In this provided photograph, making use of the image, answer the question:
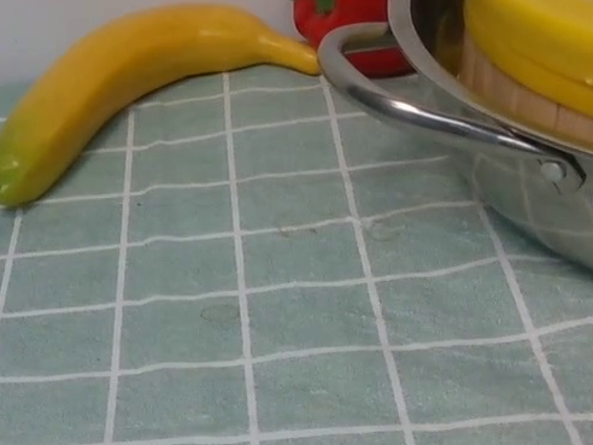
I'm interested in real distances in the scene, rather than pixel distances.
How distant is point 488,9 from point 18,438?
0.20 meters

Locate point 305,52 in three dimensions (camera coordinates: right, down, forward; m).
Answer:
(0.004, -0.082, 0.538)

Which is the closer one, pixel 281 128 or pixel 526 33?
pixel 526 33

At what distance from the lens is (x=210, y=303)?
397 mm

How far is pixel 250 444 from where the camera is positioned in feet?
1.11

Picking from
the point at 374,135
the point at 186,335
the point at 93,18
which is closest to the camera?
the point at 186,335

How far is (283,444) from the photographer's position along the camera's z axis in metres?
0.34

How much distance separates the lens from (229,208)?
1.472 ft

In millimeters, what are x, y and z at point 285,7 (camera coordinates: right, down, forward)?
(-7, -109, 567)

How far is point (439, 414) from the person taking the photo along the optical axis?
346 mm

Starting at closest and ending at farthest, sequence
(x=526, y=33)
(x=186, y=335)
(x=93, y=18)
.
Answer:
(x=526, y=33) < (x=186, y=335) < (x=93, y=18)

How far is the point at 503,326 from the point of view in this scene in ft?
1.24

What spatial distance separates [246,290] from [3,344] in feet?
0.30

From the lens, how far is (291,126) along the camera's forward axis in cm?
49.9

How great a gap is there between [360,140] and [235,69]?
3.70 inches

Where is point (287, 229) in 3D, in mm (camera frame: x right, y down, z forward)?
(-4, 3, 433)

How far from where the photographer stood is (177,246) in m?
0.43

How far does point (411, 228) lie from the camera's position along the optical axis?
1.405 feet

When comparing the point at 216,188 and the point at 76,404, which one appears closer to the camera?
the point at 76,404

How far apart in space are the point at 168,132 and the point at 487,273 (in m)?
0.17

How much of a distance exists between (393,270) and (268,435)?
0.308 feet

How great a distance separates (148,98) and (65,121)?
0.07m
